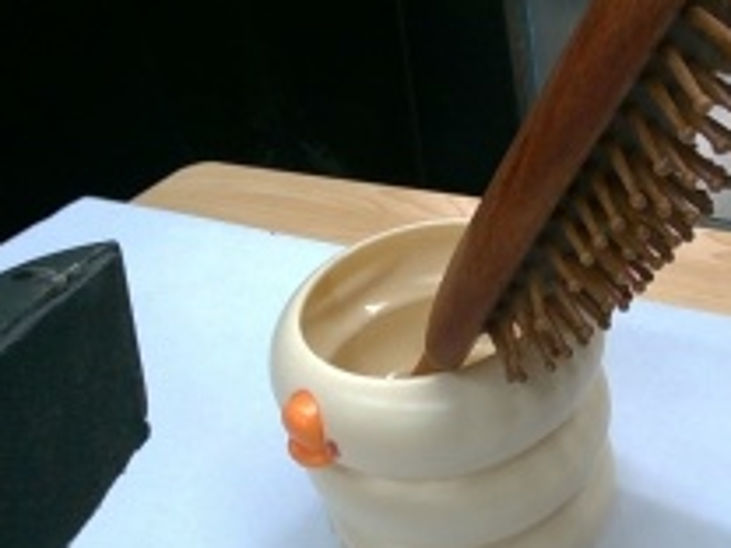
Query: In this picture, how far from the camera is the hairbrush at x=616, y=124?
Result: about 140 millimetres
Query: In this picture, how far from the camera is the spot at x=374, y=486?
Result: about 223 millimetres
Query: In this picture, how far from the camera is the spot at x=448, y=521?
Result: about 220 millimetres
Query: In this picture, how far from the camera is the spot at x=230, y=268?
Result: about 475 millimetres
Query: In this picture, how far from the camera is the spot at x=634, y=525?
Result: about 259 millimetres
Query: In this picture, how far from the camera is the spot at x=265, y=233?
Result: about 503 millimetres
